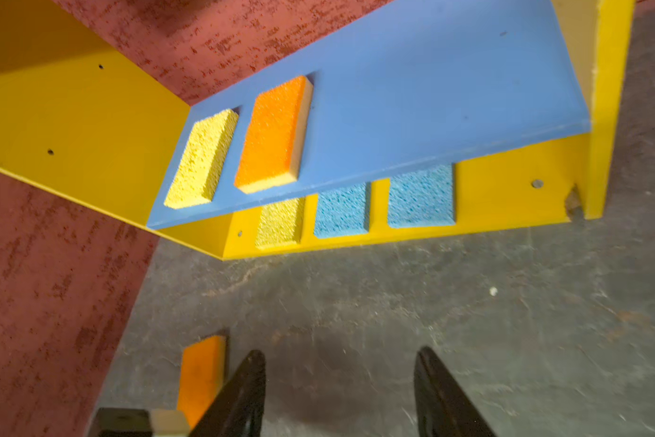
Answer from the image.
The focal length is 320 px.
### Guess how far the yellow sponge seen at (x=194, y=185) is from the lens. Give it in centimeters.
37.8

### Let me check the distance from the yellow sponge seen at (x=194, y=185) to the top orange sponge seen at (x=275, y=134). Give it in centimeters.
13.2

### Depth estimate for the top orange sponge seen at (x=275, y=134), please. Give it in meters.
0.319

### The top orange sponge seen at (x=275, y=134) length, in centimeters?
11.7

